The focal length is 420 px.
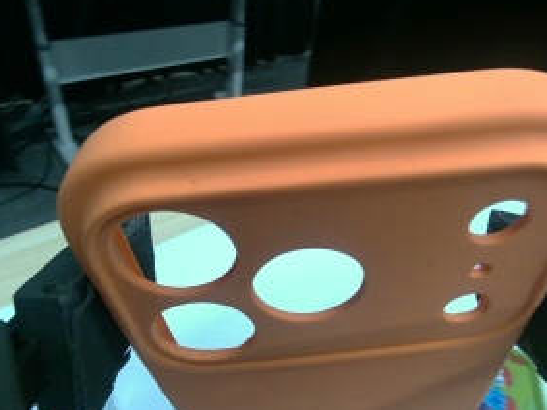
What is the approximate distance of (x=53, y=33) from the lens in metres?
1.45

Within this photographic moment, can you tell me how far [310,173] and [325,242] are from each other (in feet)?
0.04

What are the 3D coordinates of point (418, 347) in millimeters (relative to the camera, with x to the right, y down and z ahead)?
(28, 27, 79)

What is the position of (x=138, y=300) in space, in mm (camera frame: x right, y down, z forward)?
(-22, 16, 69)

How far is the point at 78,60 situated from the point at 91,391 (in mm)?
1654

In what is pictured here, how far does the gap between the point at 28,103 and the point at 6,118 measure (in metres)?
0.10

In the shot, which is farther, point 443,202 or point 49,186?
point 49,186

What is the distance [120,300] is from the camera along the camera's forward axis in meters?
0.07

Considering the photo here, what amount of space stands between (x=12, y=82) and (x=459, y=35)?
1.50 metres

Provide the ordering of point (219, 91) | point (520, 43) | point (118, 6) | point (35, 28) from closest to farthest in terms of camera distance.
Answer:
point (520, 43) < point (35, 28) < point (118, 6) < point (219, 91)

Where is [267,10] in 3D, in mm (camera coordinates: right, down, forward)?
(-30, -1032, 2225)

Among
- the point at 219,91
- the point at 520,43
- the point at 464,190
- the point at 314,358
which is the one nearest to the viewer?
the point at 464,190

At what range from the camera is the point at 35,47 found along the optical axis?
1368mm

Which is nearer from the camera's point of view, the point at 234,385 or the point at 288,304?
the point at 234,385

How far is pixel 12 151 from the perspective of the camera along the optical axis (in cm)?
126.2

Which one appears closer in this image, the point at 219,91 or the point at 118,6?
the point at 118,6

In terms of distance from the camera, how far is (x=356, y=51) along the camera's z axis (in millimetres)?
1515

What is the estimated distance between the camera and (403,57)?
1.43 metres

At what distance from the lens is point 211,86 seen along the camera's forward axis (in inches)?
81.73

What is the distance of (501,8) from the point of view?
106.5 centimetres

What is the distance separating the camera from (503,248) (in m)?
0.06

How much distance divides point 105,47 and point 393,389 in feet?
5.49

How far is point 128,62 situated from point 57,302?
1703 millimetres
